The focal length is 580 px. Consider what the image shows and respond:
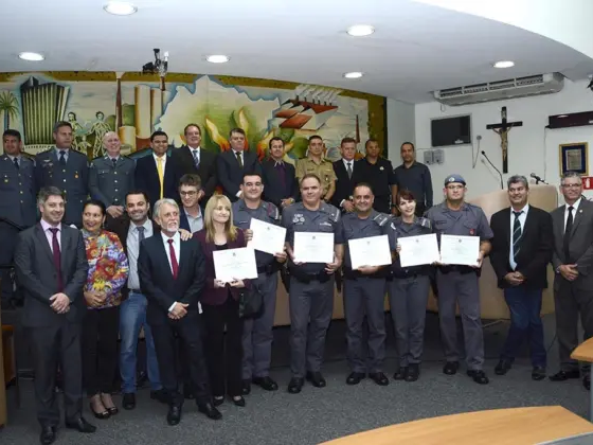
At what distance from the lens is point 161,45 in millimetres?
5447

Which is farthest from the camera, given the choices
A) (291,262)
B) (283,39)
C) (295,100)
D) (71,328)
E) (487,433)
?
(295,100)

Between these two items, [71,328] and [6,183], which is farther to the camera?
[6,183]

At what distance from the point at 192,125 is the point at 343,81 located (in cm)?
248

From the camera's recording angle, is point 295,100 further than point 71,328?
Yes

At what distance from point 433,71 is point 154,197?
3.56 meters

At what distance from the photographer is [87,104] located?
6.70 metres

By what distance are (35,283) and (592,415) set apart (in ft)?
10.3

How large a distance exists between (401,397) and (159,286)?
6.25ft

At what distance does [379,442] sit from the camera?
178 cm

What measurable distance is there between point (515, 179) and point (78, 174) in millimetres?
3968

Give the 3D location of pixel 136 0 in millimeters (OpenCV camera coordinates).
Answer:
(-1147, -1587, 4112)

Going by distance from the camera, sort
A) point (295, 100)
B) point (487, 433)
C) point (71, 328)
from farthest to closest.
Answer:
1. point (295, 100)
2. point (71, 328)
3. point (487, 433)

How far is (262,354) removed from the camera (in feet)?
14.5

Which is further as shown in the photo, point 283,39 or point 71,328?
point 283,39

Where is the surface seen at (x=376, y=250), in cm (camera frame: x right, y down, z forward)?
(60, 21, 433)

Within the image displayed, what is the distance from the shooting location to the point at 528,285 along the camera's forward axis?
4598 mm

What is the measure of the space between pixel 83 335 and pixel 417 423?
8.60 ft

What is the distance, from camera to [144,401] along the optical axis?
13.7 feet

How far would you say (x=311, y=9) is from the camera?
4.44m

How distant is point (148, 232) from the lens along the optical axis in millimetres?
4055

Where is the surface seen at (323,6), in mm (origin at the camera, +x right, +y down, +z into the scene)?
(205, -1639, 4394)

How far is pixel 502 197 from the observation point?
564 cm
